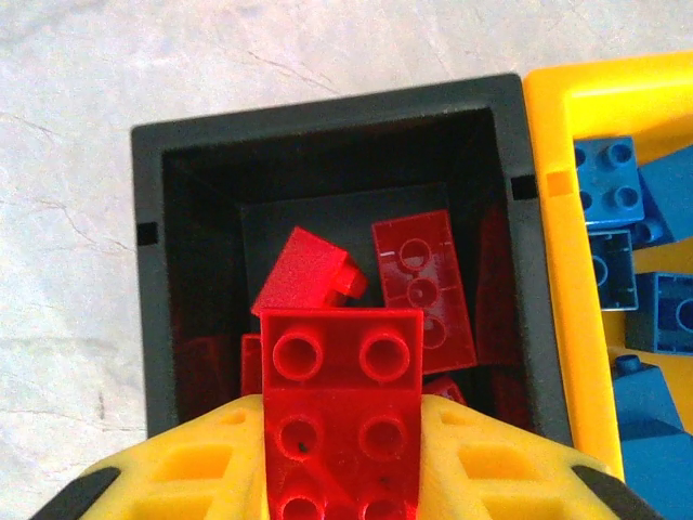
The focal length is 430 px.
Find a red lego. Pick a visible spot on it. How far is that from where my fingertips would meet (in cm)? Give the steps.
Where the fingertips would meet: at (343, 422), depth ≈ 9.3 cm
Red lego: at (417, 257), depth ≈ 17.3 cm
Forward = object depth - fingertip depth = 17.3 - 9.3 = 8.0 cm
Right of the fingertips ≈ 3.1 cm
Down from the fingertips ≈ -3.7 cm
Straight-line distance = √(forward² + right² + down²) = √(8.0² + 3.1² + (-3.7)²) = 9.3 cm
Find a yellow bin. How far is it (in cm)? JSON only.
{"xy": [639, 98], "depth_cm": 12.6}
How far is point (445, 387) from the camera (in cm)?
16.7
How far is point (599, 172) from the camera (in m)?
0.153
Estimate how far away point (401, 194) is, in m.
0.197
